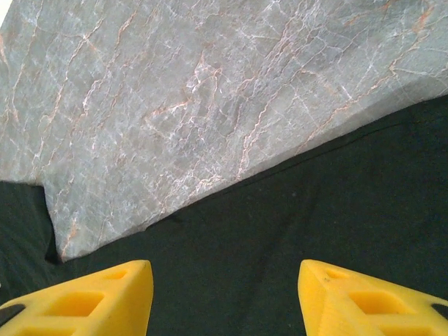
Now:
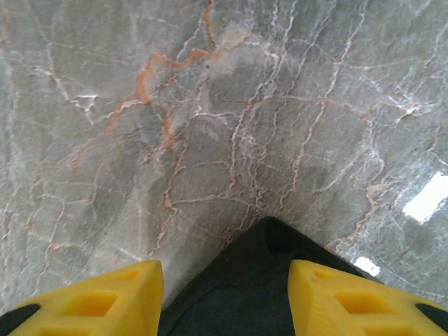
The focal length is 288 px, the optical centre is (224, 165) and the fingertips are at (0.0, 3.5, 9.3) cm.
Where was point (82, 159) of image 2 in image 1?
[354, 22]
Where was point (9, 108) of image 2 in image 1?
out of view
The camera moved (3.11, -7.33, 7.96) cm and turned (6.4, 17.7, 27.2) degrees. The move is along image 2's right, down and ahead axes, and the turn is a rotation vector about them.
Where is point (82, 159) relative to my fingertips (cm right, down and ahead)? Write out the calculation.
Match in image 1: (354, 22)
Lens distortion: small
With the camera's turn undone = (354, 22) rotated by (-6.4, -17.7, -27.2) degrees = (194, 46)
Shift in y = 46 − 159 = -113 px
Pixels from centre = 46 − 165 = -119 px
Depth = (focal length × move down − pixels from centre × move ahead) / shift = (288 × (-7.33) − (-119) × 7.96) / (-113) = (-2111.04 − (-947.24)) / (-113) = -1163.8 / (-113) = 10.3 cm
Right of the camera = (x − centre x) × depth / focal length = (82 − 224) × 10.3 / 288 = -5.1 cm
Down from the camera = (y − centre y) × depth / focal length = (159 − 165) × 10.3 / 288 = -0.2 cm
From the fingertips = (right, down, depth) − fingertips = (-5.1, -0.2, 10.3) − (0.0, 3.5, 9.3) = (-5.1, -3.7, 1.0) cm
Would closing now pinch that exact spot? no
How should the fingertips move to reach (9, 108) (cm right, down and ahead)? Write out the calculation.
Match in image 1: out of view, so can't triangulate
Depth ≈ 9.8 cm
Right of the camera = (x − centre x) × depth / focal length = (9 − 224) × 9.8 / 288 = -7.3 cm
Down from the camera = (y − centre y) × depth / focal length = (108 − 165) × 9.8 / 288 = -1.9 cm
From the fingertips = (right, down, depth) − fingertips = (-7.3, -1.9, 9.8) − (0.0, 3.5, 9.3) = (-7.3, -5.4, 0.5) cm
Would closing now pinch that exact spot? no
